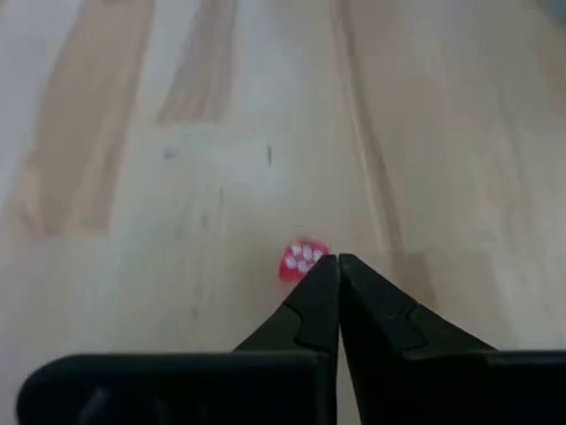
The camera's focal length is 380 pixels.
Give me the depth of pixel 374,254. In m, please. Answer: about 0.130 m
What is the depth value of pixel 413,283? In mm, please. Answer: about 123 mm
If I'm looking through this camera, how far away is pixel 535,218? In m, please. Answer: about 0.130 m
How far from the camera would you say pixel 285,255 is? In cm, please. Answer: about 12.9 cm
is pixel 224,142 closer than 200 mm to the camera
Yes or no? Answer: yes
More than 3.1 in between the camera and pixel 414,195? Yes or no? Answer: yes
